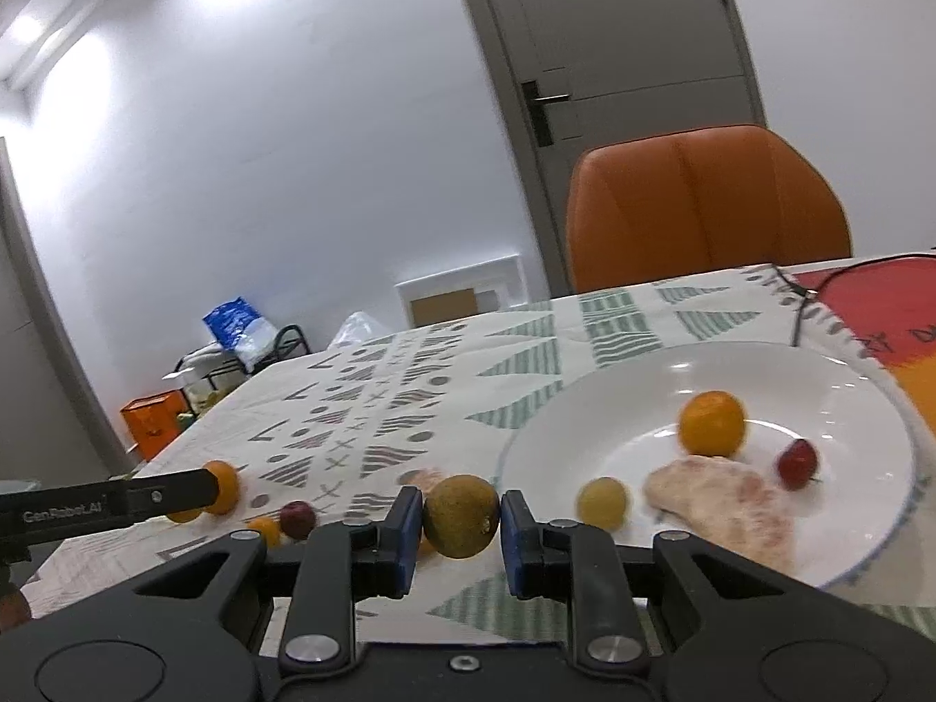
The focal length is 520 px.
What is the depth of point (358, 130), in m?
1.67
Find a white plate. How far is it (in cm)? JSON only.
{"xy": [613, 423], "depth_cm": 29.7}
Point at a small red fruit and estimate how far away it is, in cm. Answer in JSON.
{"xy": [797, 464], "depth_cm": 20.6}
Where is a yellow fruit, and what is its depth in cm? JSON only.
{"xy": [713, 421], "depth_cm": 24.2}
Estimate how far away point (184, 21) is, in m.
1.54
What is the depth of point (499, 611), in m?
0.22
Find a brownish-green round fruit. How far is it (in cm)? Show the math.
Location: (463, 505)
Edge pixels: (457, 558), (464, 474)
Size in the image = sqrt((464 - 457)^2 + (558 - 474)^2) = 84 px
Real size: about 2.2 cm
Depth = focal length * real size / size in the image = 520 * 2.2 / 84 = 13.6 cm
